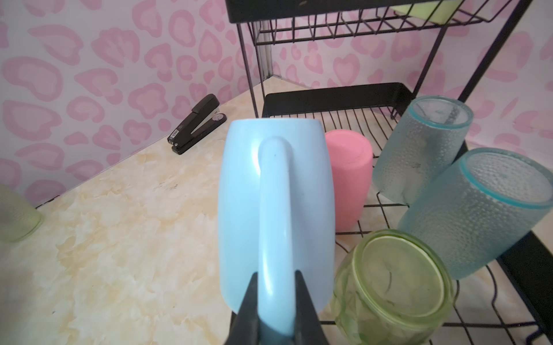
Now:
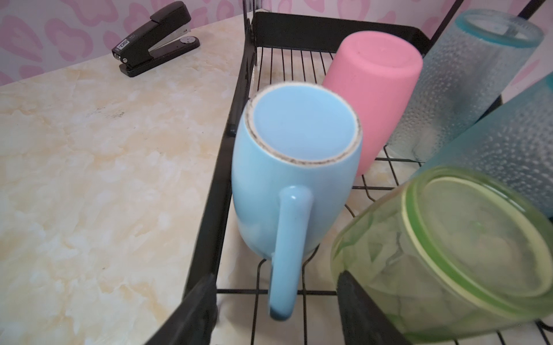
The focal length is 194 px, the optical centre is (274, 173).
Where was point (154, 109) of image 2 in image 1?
[198, 179]
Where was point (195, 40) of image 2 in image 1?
[223, 116]
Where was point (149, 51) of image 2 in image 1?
[192, 133]
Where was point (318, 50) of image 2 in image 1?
[319, 111]
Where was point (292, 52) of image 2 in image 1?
[298, 115]
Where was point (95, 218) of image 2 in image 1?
[165, 269]
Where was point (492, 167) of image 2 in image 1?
[440, 220]
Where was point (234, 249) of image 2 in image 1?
hidden
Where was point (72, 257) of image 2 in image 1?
[153, 299]
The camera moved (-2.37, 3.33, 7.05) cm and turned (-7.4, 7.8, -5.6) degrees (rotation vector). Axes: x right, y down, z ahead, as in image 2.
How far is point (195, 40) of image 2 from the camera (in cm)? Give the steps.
Match in image 1: (223, 116)
Lens distortion: small, but non-square pixels can throw off triangulation
Estimated depth ≈ 38.3 cm
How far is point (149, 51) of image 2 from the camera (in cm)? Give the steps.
Match in image 1: (192, 133)
Lens distortion: small, but non-square pixels can throw off triangulation
Estimated depth ≈ 32.7 cm
